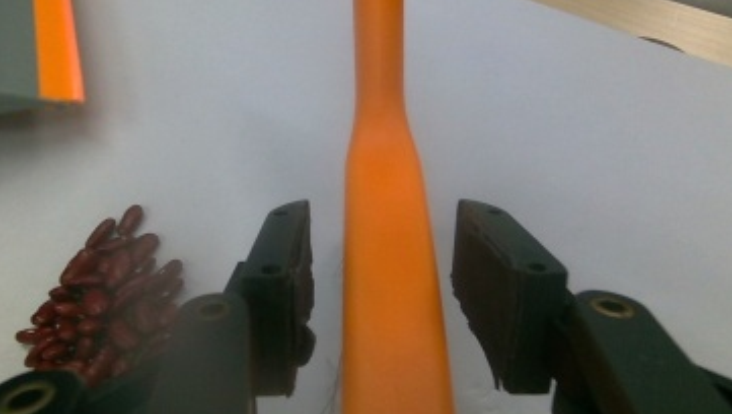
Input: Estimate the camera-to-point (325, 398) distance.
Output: 146 millimeters
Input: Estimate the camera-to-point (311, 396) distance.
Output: 146 millimeters
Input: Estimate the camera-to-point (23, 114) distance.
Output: 218 millimeters
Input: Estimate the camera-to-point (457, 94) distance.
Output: 239 millimeters
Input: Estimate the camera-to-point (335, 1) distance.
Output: 290 millimeters
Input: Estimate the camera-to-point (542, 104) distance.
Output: 238 millimeters
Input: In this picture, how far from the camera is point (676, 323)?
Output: 169 millimeters
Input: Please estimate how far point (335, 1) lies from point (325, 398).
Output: 247 millimeters
